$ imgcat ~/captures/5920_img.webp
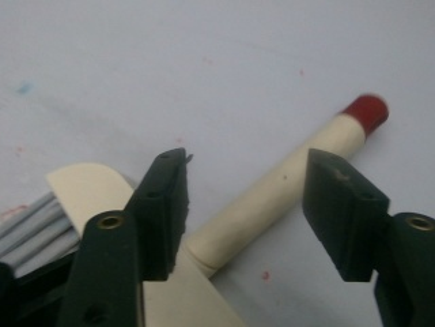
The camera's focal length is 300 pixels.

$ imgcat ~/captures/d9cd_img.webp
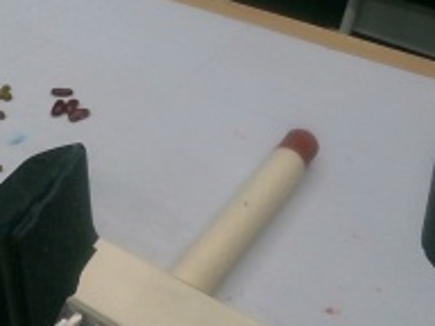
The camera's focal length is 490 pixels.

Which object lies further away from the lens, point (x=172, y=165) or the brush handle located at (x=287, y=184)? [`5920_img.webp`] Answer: The brush handle located at (x=287, y=184) is the farther one.
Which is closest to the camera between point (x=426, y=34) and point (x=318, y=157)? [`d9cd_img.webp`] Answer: It's point (x=318, y=157).
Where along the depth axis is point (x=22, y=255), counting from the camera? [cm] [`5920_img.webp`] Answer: Roughly 14.9 centimeters.
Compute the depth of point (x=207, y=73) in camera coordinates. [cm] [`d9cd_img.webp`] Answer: About 39.2 centimeters from the camera.
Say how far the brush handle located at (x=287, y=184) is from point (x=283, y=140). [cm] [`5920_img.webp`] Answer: Around 4.1 centimeters.
